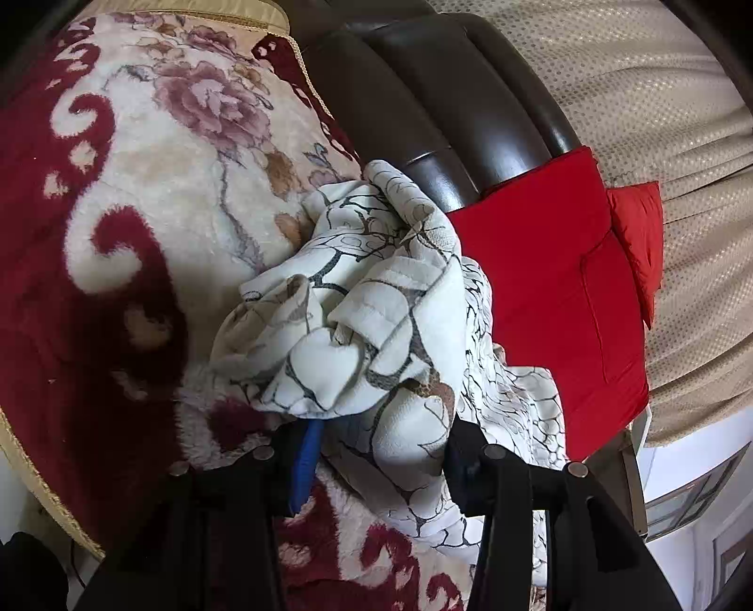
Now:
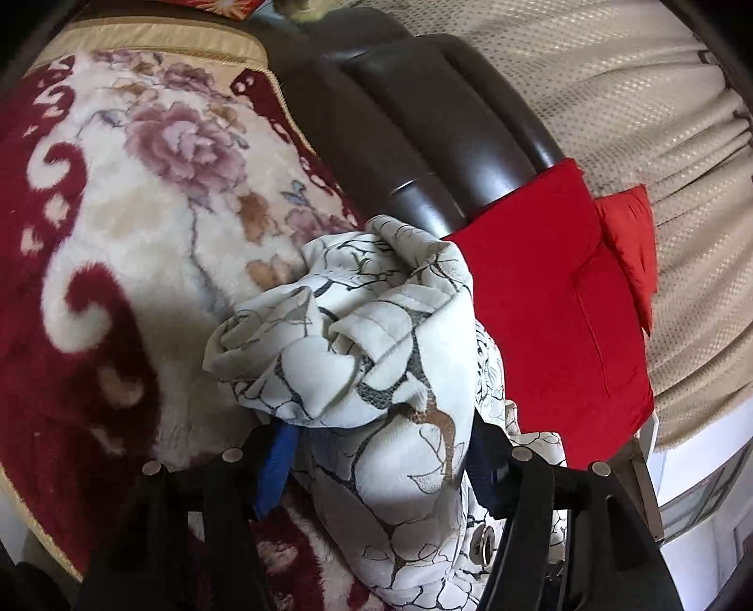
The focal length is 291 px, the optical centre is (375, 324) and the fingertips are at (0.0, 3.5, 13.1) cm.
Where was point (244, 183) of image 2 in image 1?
[269, 141]
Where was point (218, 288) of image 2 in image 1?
[248, 236]
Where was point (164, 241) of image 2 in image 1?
[195, 189]
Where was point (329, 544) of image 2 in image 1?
[348, 495]
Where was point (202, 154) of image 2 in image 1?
[228, 111]
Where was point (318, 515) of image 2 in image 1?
[336, 468]
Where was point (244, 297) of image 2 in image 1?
[273, 248]
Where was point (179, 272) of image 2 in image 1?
[209, 219]
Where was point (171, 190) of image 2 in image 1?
[201, 142]
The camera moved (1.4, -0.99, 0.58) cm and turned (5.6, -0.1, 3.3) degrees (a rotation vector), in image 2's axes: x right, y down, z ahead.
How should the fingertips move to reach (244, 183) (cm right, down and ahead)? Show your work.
In image 1: (269, 141)
Lens distortion: large, but it mostly cancels out here
Corrected for the turn = (269, 141) rotated by (-5.6, 0.1, -3.3) degrees = (266, 184)
Shift in x = 266 - 244 = 22 px
Pixels from centre = 266 - 375 = -109 px
Depth = (focal length * move right - pixels from centre * move ahead) / shift = (291 * 1.4 - (-109) * 0.58) / 22 = (407.4 - (-63.22)) / 22 = 470.62 / 22 = 21.4 cm
Right of the camera ~ -11.5 cm
Down from the camera ~ -12.4 cm
From the fingertips = (right, down, depth) - fingertips = (-11.5, -12.4, 21.4) - (0.0, 3.5, 13.1) = (-11.5, -15.9, 8.3) cm
If I closed now, would that point be between the fingertips? no
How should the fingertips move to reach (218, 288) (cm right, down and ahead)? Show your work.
In image 1: (248, 236)
Lens distortion: too large to triangulate
Depth by eye ~ 14.8 cm
Right of the camera ~ -9.0 cm
Down from the camera ~ -2.1 cm
From the fingertips = (right, down, depth) - fingertips = (-9.0, -2.1, 14.8) - (0.0, 3.5, 13.1) = (-9.0, -5.6, 1.7) cm
If I closed now, would that point be between the fingertips? no
